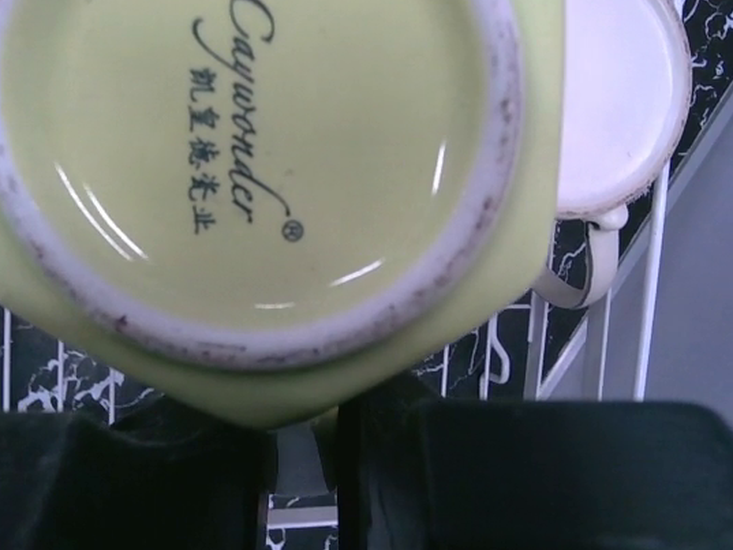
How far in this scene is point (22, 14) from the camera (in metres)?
0.060

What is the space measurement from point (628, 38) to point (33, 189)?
0.207m

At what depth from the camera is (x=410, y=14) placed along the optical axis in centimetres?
6.5

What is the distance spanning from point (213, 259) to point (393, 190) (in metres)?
0.024

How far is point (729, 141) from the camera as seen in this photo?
0.410 m

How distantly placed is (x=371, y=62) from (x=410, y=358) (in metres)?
0.040

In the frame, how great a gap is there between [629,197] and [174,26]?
0.626ft

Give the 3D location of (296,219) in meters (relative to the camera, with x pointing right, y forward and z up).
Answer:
(-0.009, 0.067, 0.007)

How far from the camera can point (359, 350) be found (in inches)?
2.83

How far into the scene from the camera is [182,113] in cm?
6.4

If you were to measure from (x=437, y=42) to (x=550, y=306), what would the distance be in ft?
1.106

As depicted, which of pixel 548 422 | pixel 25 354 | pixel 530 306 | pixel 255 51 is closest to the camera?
pixel 548 422

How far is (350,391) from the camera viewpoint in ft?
0.248

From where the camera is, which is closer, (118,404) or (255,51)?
(255,51)

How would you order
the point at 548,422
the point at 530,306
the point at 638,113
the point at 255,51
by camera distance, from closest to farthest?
1. the point at 548,422
2. the point at 255,51
3. the point at 638,113
4. the point at 530,306

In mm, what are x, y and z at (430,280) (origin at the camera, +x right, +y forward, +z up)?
(8, 69, -1)

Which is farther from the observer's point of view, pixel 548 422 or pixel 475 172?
pixel 475 172

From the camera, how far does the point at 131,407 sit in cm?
32.2

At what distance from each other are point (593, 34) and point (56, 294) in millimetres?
199

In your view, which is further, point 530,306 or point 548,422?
point 530,306

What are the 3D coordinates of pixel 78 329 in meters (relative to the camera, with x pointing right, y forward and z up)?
(-0.037, 0.067, -0.007)

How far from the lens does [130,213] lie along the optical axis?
6.5cm

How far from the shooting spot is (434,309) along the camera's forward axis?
0.239 feet
